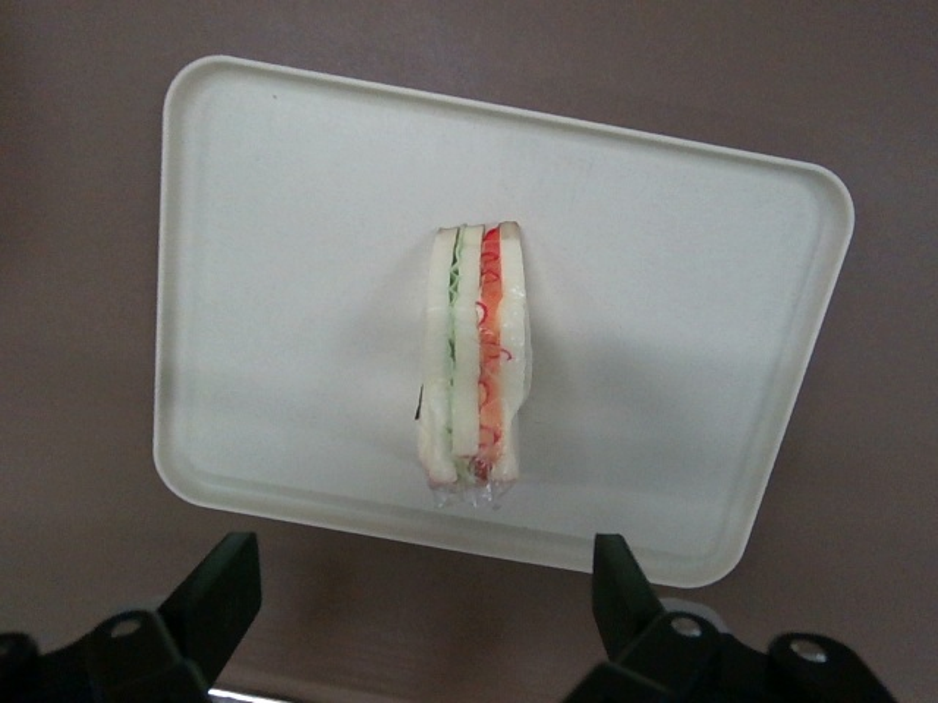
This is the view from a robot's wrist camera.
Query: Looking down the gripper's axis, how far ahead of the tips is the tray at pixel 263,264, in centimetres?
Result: Close to 18.5 cm.
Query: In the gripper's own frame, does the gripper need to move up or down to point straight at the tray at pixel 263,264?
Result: You'd move up.
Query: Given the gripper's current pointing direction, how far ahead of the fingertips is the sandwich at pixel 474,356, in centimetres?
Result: Roughly 10.7 cm.
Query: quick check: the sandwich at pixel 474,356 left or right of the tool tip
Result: From what I can see, right.
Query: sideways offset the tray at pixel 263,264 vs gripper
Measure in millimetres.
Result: Roughly 110 mm left.
